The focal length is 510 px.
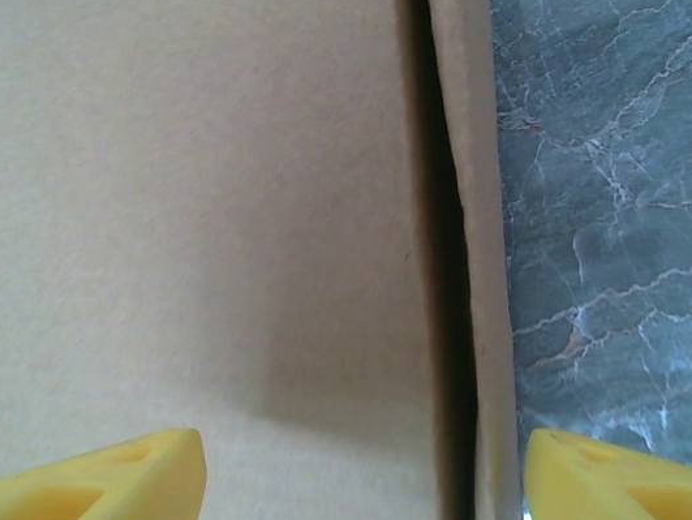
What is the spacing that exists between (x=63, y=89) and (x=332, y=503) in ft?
0.367

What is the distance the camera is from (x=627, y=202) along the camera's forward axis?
0.413 feet

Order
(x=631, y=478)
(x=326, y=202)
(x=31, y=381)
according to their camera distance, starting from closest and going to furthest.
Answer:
(x=631, y=478)
(x=326, y=202)
(x=31, y=381)

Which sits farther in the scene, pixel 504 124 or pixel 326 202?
pixel 504 124

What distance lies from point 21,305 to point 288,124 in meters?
0.093

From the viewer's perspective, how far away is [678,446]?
0.414 feet

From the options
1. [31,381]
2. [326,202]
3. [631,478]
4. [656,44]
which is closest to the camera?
[631,478]

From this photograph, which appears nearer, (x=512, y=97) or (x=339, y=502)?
(x=339, y=502)

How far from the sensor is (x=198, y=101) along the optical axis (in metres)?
0.105

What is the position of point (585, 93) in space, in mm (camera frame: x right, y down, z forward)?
(61, -43, 128)

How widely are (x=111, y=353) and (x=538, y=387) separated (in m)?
0.113

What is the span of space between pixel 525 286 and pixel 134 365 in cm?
10.3

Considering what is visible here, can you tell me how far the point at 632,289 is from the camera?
0.418 ft

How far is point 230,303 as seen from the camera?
0.363 ft

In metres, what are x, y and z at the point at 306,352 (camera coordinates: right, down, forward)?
(-0.008, 0.019, 0.106)

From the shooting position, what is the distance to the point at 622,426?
0.131m

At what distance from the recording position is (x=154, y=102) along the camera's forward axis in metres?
0.109

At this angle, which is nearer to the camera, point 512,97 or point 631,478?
point 631,478

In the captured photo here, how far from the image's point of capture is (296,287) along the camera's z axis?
104mm

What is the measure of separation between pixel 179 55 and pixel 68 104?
0.108ft

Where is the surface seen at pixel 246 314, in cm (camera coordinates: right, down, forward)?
(-2.1, 1.2, 10.9)

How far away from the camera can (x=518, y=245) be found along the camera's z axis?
13.8 cm

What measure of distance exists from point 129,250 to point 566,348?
114 mm
